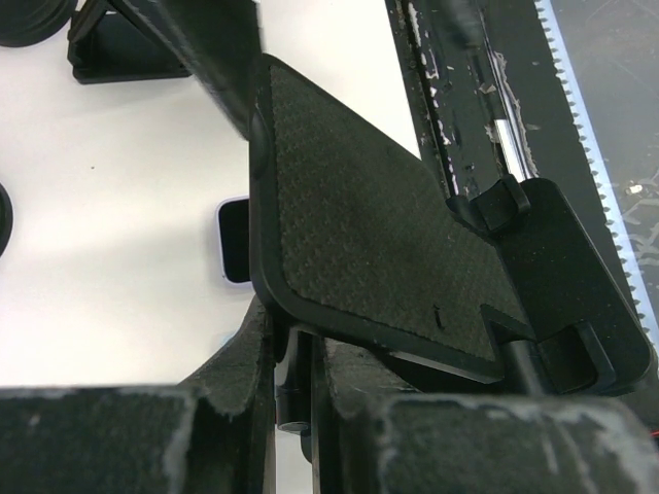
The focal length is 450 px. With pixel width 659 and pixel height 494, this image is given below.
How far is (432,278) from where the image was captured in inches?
4.04

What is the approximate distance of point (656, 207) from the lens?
37.5 centimetres

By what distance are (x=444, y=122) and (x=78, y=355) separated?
36.5 cm

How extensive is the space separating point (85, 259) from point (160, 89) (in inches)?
6.68

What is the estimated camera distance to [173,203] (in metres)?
0.378

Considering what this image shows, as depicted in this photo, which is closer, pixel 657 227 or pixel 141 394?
pixel 141 394

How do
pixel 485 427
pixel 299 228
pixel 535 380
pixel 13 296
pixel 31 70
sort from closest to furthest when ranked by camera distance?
pixel 485 427 → pixel 299 228 → pixel 535 380 → pixel 13 296 → pixel 31 70

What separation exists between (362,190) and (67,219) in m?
0.363

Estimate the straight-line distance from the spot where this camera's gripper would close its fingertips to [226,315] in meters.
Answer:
0.223

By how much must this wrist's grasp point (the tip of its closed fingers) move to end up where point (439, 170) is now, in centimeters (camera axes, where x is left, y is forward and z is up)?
(-10.4, 23.9, 8.5)

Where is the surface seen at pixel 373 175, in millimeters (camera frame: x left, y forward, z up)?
(-10, 106, 17)

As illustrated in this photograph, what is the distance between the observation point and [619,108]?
396 mm

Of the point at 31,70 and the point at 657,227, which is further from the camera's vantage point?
the point at 31,70

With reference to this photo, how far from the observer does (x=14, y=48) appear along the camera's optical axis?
0.413 m

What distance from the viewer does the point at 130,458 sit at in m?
0.030

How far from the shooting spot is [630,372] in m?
0.114

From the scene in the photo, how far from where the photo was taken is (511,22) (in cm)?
41.7

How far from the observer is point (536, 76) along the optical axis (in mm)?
403

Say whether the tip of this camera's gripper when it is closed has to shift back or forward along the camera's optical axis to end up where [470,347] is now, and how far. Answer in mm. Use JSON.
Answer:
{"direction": "back", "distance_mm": 49}

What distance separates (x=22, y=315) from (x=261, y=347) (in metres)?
0.357

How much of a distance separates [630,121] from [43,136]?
0.520 meters

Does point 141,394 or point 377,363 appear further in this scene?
point 377,363

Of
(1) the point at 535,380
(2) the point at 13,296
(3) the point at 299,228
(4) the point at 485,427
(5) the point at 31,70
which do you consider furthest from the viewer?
(5) the point at 31,70

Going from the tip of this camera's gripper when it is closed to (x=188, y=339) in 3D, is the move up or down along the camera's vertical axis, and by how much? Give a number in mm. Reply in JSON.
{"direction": "down", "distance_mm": 55}

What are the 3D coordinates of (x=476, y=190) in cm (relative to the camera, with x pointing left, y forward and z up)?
(-12.2, 38.1, 4.7)

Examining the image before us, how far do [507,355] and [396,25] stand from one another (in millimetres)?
389

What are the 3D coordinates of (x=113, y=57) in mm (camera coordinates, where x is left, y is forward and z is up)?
(201, 401, 177)
